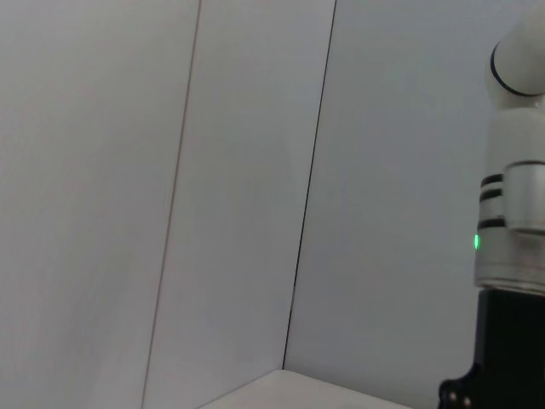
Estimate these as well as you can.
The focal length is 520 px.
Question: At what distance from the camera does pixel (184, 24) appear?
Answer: 54.8 cm

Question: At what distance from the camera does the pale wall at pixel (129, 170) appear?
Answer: 50.8 cm

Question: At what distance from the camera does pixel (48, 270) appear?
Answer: 44.4 cm

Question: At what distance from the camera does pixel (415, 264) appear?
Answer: 82.4 cm

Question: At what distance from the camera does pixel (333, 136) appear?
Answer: 87.2 cm

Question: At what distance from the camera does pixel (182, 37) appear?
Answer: 54.8 cm

